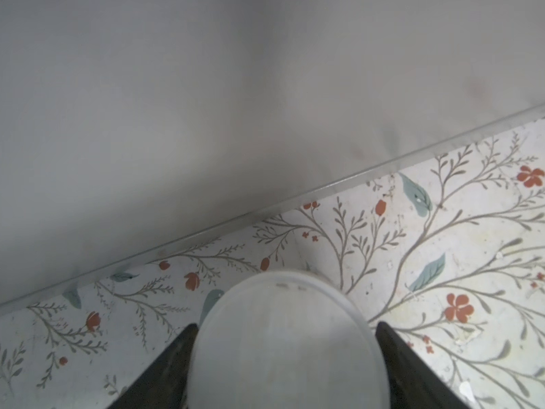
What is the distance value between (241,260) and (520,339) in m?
0.17

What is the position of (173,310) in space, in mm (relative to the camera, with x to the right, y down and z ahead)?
(-67, 68, 161)

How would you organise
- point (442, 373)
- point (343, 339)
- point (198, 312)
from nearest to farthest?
point (343, 339)
point (442, 373)
point (198, 312)

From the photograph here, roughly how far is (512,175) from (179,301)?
231mm

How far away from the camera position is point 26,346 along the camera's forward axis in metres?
0.18

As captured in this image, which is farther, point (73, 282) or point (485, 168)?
point (73, 282)

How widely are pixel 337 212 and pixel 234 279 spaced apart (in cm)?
8.2

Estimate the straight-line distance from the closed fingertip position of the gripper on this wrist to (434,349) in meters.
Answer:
0.10

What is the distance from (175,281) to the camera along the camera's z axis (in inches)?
6.52

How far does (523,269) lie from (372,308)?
89 mm

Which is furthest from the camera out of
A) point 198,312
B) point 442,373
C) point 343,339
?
point 198,312

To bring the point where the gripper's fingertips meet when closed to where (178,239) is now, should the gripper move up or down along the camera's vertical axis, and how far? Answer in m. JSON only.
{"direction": "up", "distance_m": 0.031}

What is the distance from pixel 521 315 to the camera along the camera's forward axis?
4.73 inches

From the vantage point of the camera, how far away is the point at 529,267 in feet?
0.41

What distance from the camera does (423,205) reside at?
14.3 cm

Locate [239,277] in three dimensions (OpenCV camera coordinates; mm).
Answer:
(-22, 46, 157)

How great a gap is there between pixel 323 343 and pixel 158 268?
13.9cm

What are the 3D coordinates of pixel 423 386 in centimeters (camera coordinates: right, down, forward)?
(4.2, 4.7, 6.1)

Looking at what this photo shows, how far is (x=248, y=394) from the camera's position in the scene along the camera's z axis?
0.07 metres

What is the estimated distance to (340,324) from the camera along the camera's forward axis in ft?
0.24

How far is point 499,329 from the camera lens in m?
0.12

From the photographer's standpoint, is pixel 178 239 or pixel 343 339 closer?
pixel 343 339

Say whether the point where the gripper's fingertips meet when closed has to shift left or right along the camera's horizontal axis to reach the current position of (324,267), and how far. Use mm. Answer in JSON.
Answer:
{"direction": "right", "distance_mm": 29}

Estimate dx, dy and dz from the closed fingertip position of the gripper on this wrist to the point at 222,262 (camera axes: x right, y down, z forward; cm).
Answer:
(-3.9, -1.3, 6.8)

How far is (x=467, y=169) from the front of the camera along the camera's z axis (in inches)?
5.61

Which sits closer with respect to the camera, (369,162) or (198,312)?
(369,162)

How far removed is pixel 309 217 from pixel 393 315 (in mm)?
75
